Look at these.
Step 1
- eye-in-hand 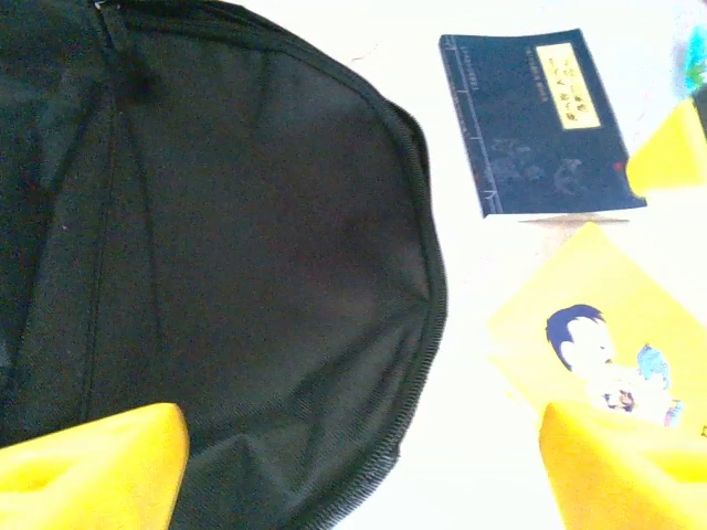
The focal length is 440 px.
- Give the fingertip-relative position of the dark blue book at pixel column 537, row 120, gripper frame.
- right by 0.147 m / up by 0.024 m / forward by 0.304 m
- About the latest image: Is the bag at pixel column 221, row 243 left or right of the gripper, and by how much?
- left by 0.076 m
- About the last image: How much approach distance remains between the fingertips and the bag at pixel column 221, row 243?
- ~0.151 m
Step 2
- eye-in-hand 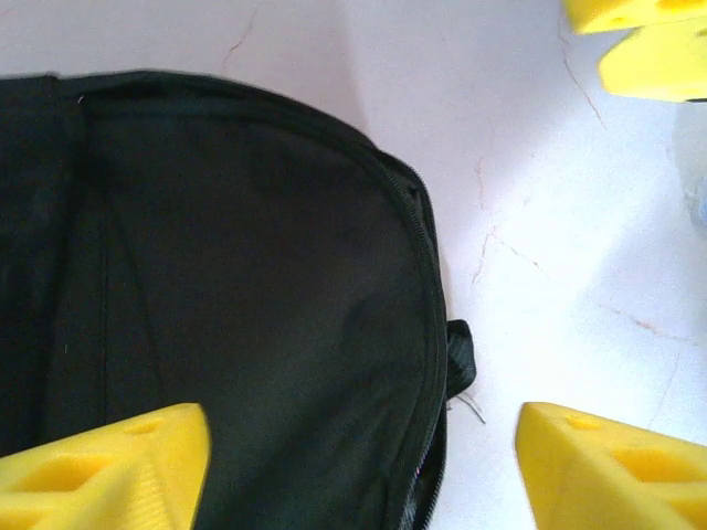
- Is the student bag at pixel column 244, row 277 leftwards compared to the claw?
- yes
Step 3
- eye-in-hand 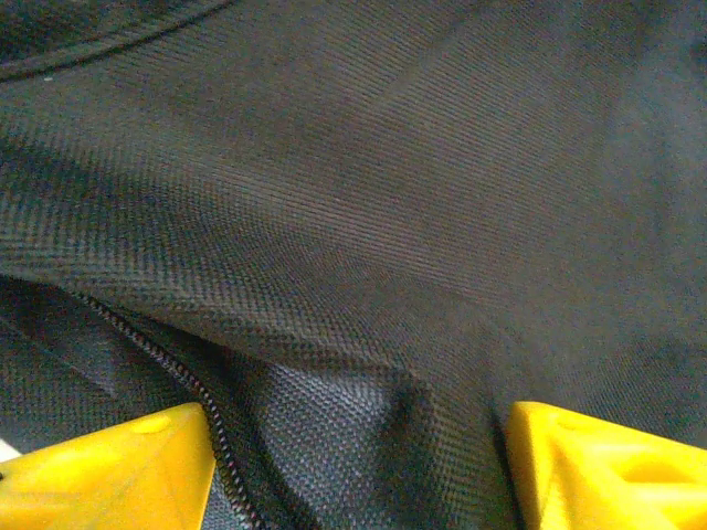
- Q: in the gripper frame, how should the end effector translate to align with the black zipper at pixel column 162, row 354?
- left by 0.040 m / up by 0.018 m
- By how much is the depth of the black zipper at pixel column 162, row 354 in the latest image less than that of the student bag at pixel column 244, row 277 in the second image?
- 0.130 m
